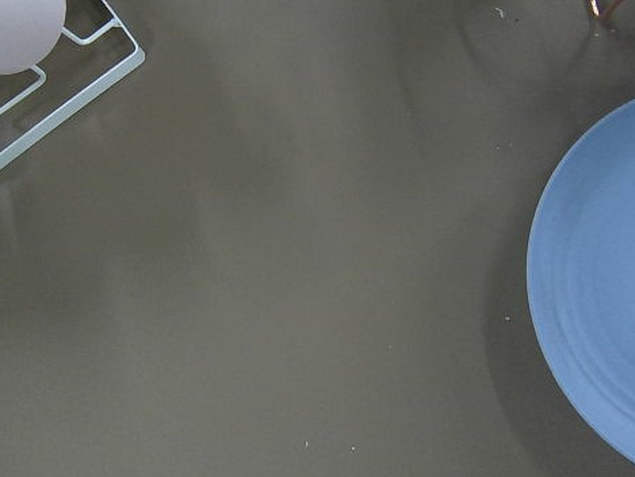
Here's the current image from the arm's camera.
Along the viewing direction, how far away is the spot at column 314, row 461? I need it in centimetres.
approximately 36.8 cm

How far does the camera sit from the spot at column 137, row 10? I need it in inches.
approximately 15.9 in

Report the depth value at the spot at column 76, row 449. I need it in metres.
approximately 0.376 m

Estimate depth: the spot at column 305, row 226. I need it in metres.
approximately 0.382 m

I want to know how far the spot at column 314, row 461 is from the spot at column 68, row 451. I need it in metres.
approximately 0.146 m

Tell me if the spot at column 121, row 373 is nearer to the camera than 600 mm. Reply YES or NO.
YES

